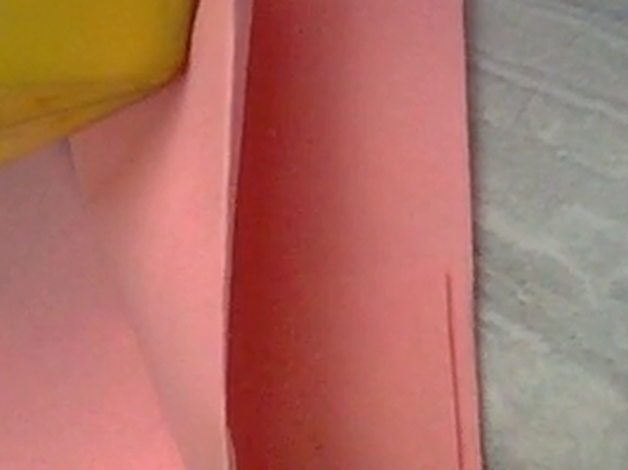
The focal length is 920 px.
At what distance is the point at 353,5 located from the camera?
0.319 ft

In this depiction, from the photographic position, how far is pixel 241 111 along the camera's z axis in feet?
0.32

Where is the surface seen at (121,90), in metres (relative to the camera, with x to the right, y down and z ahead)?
(-0.019, -0.014, 0.087)

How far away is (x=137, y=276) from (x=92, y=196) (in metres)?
0.01

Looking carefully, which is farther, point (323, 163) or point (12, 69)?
point (323, 163)

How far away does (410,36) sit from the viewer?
0.306 feet

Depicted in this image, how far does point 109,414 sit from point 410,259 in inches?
1.84

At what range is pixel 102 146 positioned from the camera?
114mm

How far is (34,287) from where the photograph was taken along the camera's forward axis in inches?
4.94

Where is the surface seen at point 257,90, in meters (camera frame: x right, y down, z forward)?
(-0.007, -0.016, 0.104)

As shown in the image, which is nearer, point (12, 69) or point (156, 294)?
point (12, 69)

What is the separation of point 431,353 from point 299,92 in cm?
3.2

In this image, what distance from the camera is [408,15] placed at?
94 millimetres

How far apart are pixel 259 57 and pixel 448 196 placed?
1.14 inches

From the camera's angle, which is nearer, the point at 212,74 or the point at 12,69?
the point at 12,69

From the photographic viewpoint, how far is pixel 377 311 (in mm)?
93

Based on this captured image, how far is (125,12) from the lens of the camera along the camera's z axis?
8.4 centimetres

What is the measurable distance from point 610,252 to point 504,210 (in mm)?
11

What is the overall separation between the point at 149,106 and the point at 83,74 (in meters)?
0.03

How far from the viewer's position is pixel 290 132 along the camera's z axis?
10.1cm

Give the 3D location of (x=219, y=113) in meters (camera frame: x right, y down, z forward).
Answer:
(-0.010, -0.013, 0.097)
